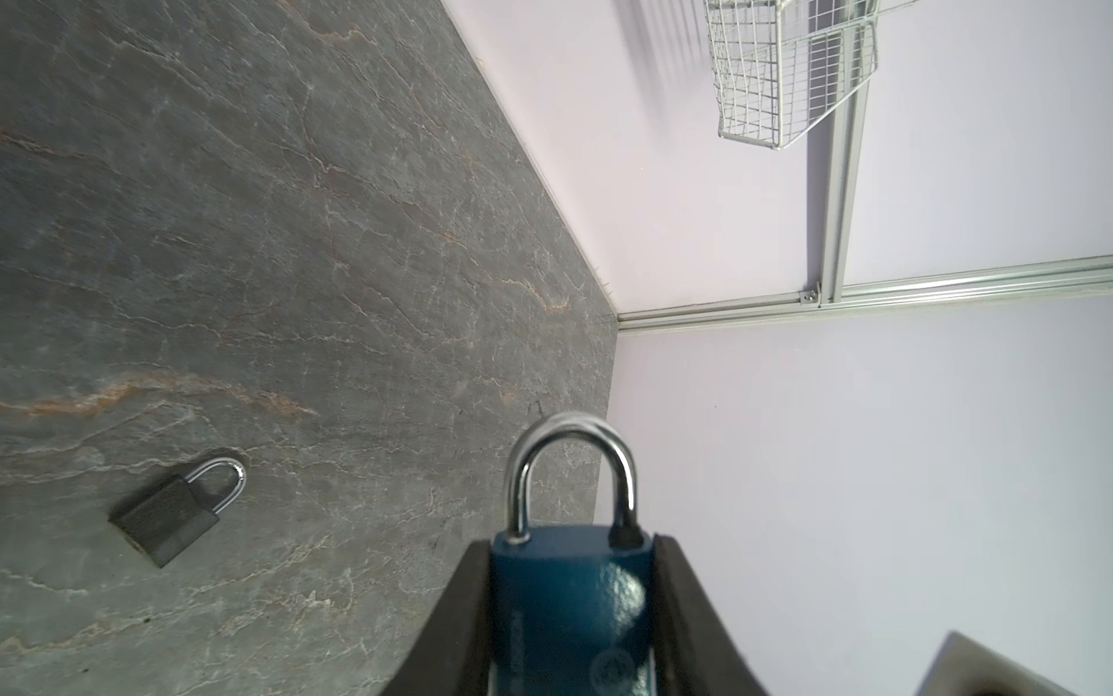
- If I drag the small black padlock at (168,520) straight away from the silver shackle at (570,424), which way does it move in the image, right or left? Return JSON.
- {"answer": "left"}
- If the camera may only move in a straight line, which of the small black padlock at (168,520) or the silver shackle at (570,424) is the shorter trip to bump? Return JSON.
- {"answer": "the silver shackle"}
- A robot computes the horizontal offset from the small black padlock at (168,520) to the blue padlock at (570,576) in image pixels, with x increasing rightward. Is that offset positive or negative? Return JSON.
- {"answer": "positive"}
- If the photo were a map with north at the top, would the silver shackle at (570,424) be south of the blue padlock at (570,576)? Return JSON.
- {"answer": "no"}
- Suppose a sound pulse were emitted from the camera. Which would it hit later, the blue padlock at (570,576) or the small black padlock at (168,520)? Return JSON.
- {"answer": "the small black padlock"}
